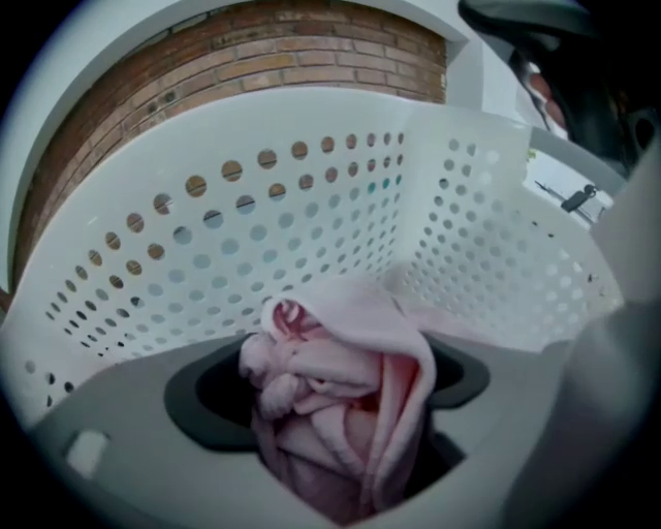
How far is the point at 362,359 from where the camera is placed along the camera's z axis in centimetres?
7.9

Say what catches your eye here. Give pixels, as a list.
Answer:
- basket [258, 207]
